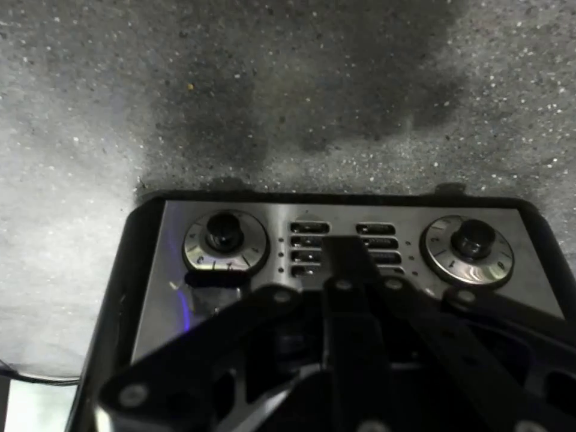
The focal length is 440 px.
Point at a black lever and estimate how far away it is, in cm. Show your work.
Position in the image: (218, 279)
Edges: (185, 278), (249, 280)
Size in the image = √((249 - 185)² + (280 - 278)²) = 64 px
Real size ≈ 3.5 cm
Distance = focal length × real size / size in the image = 440 × 3.5 / 64 = 24.1 cm
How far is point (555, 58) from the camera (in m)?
0.215
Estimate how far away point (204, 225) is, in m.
0.258
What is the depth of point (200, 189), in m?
0.293
